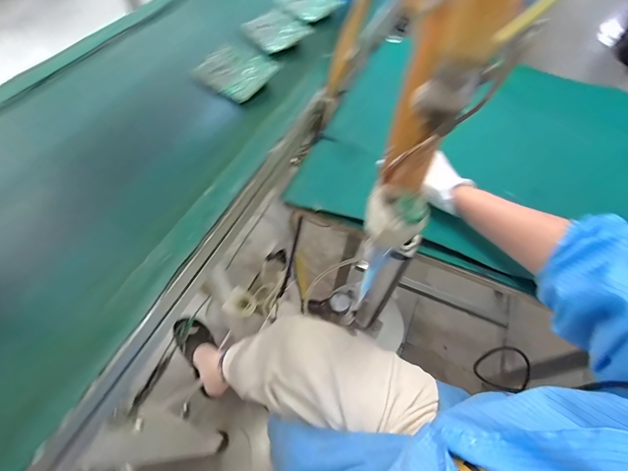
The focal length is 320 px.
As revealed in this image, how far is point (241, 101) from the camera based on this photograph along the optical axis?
546 millimetres

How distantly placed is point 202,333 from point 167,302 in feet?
2.00

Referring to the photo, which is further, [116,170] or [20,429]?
[116,170]

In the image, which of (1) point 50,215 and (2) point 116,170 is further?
(2) point 116,170

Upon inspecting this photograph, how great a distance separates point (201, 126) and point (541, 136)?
754 millimetres

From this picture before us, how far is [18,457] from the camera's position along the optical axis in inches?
14.62

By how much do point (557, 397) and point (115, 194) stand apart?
686 millimetres

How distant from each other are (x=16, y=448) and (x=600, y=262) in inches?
26.61

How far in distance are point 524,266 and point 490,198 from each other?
10.1 cm

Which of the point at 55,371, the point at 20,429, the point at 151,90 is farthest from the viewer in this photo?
the point at 151,90

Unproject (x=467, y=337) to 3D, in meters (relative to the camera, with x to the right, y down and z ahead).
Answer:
(0.526, 0.350, 1.083)

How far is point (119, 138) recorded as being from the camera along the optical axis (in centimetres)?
58.8

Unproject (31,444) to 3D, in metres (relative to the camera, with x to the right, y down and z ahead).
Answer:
(-0.342, 0.253, 0.389)

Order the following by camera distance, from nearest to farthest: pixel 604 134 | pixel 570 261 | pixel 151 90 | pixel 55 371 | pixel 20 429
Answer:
pixel 570 261 → pixel 20 429 → pixel 55 371 → pixel 151 90 → pixel 604 134

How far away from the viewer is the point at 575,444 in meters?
0.19

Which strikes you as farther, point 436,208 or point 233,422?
point 233,422

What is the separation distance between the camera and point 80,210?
0.56 m

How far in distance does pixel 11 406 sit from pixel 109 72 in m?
0.53

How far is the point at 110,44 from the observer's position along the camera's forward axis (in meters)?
0.57

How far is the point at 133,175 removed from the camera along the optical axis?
60.4 centimetres

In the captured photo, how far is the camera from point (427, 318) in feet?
3.83

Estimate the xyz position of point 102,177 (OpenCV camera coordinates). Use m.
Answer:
(-0.386, -0.106, 0.581)

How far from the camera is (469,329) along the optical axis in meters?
1.08
